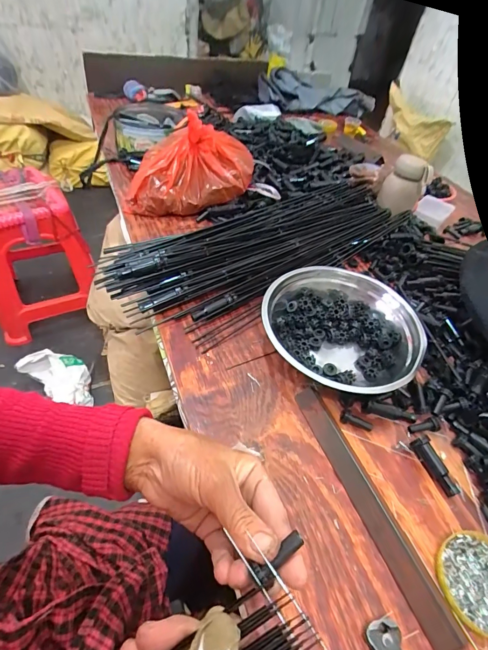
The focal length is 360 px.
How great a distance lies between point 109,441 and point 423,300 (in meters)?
0.542

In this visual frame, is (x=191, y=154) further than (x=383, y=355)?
Yes

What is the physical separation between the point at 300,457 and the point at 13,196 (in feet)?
4.278

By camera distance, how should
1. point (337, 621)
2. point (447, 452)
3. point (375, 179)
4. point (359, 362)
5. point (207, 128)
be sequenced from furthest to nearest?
point (375, 179)
point (207, 128)
point (359, 362)
point (447, 452)
point (337, 621)

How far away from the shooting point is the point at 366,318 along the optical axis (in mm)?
552

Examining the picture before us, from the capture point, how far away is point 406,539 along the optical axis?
0.365 m

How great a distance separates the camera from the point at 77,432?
285mm

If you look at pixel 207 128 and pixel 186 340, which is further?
pixel 207 128

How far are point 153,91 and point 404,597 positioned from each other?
143.4cm

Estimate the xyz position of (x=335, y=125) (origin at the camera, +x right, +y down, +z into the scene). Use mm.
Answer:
(334, -728, 1299)

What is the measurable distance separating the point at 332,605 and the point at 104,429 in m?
0.258

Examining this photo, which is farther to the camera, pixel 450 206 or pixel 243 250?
pixel 450 206

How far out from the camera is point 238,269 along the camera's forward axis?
58.9 centimetres

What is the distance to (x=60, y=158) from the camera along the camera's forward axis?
2.123 m

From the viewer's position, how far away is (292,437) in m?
0.428

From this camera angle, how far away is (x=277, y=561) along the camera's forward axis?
8.83 inches

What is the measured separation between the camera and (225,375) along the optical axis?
1.572 feet

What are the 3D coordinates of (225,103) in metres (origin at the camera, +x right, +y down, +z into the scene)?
(-0.071, -0.830, 1.334)

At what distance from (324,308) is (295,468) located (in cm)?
25.8

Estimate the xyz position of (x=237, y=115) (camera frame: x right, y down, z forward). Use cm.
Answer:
(-2.2, -69.5, 118.2)

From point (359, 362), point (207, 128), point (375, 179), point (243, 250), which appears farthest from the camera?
point (375, 179)

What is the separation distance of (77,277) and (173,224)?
80.1cm

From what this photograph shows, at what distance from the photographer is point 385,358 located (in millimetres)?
512
